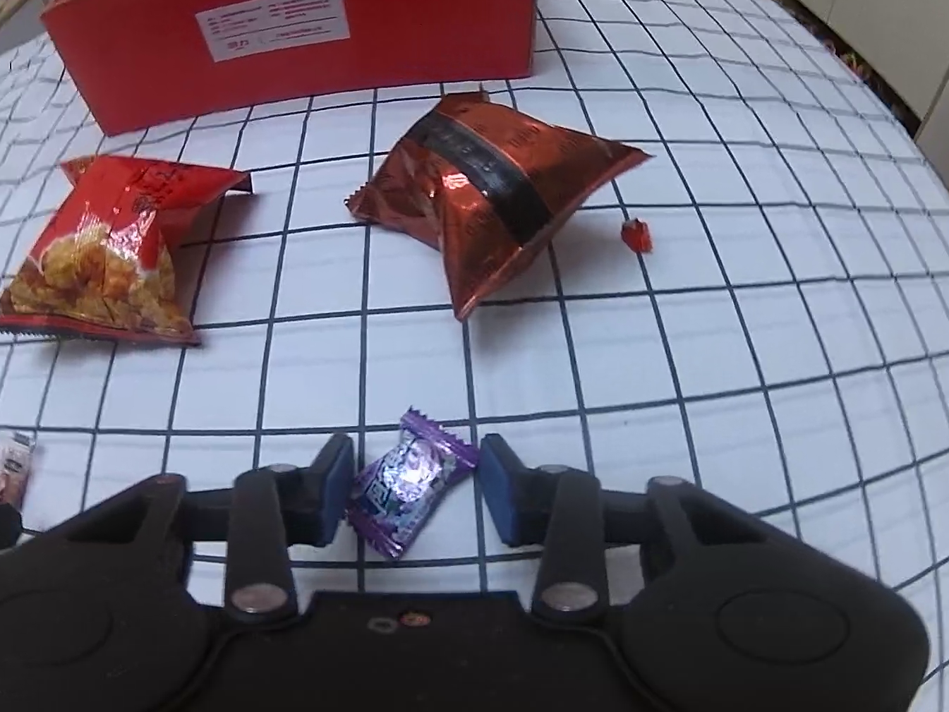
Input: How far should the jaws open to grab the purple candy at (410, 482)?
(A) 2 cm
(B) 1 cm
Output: A
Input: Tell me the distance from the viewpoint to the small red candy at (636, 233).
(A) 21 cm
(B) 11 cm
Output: A
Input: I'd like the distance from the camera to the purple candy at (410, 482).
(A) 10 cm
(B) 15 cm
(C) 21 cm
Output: B
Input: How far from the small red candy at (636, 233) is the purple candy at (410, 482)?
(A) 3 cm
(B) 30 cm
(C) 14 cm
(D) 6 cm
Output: C
